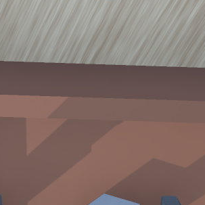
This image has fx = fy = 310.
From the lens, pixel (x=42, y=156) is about 14.0 centimetres away.
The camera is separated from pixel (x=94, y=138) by 14.0 centimetres.
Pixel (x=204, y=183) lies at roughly 15.3 centimetres from the camera.
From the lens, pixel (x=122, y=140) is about 14.1 centimetres away.
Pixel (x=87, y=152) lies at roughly 14.2 centimetres from the camera.
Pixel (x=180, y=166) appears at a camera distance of 14.8 centimetres.
